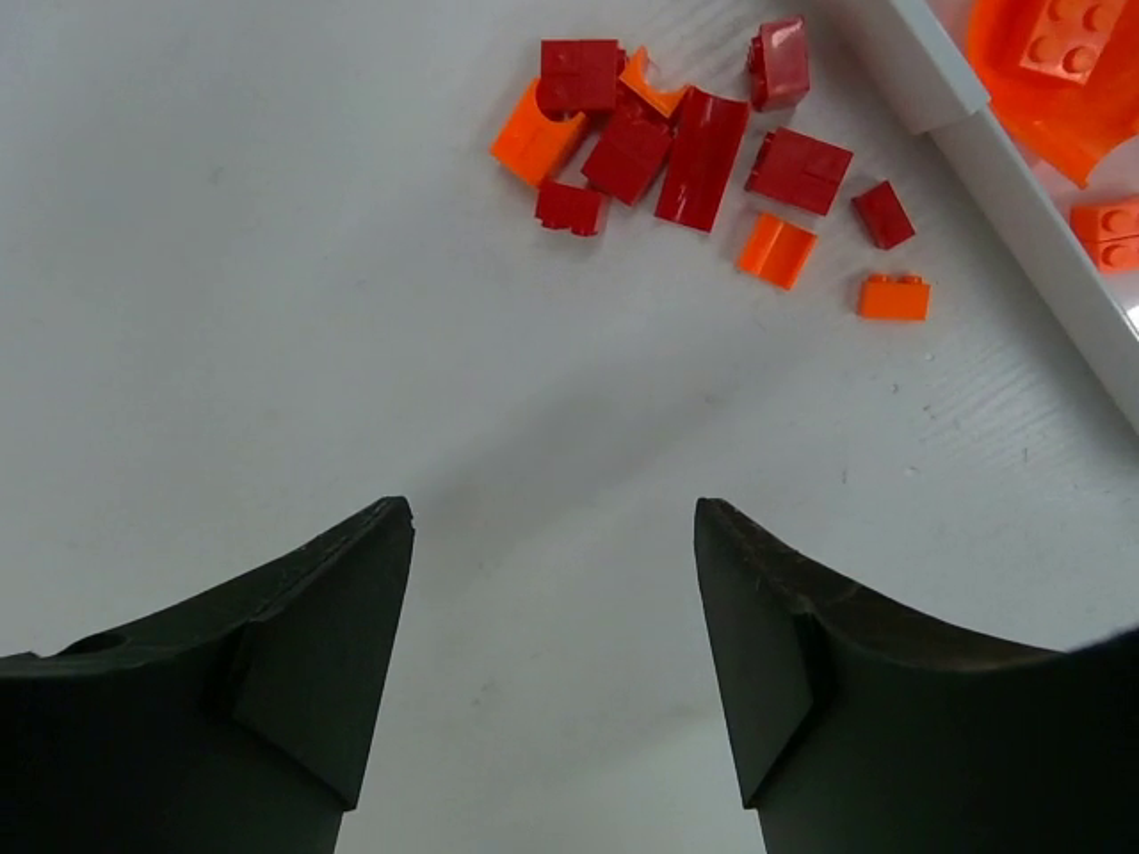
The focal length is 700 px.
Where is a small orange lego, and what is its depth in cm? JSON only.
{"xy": [776, 249], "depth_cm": 18.5}
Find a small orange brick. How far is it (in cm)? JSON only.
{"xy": [899, 298], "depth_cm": 18.1}
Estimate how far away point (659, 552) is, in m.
0.222
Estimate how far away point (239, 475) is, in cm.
24.1
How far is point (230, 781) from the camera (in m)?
0.075
